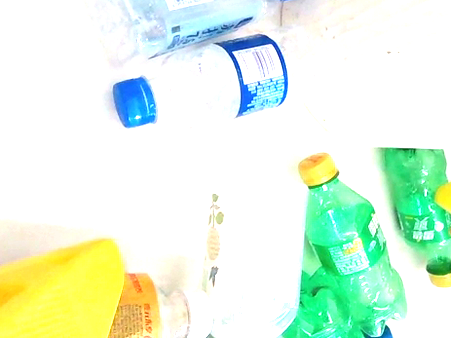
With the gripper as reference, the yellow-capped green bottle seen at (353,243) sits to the right.
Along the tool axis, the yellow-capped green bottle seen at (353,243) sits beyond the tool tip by 159 mm.
